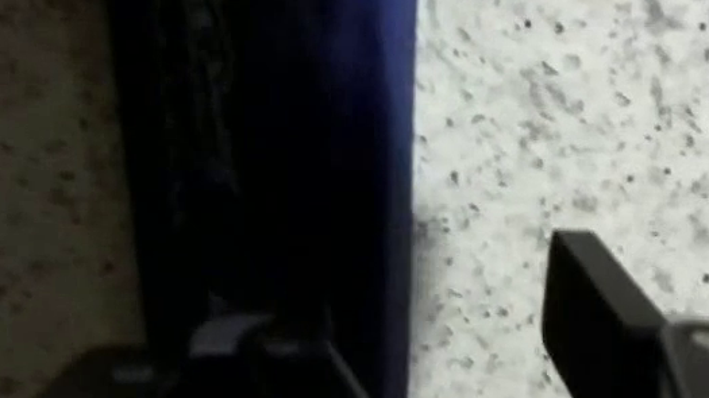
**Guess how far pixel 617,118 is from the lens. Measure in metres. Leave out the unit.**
0.25

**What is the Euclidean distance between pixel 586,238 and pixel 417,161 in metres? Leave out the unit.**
0.07

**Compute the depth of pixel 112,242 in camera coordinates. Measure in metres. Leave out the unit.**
0.22

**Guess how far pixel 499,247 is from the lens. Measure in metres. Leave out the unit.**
0.25

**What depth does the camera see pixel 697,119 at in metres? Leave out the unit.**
0.25

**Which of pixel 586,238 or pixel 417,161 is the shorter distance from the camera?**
pixel 586,238

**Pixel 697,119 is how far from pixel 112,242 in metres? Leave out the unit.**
0.15

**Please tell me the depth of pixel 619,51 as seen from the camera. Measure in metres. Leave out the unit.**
0.24

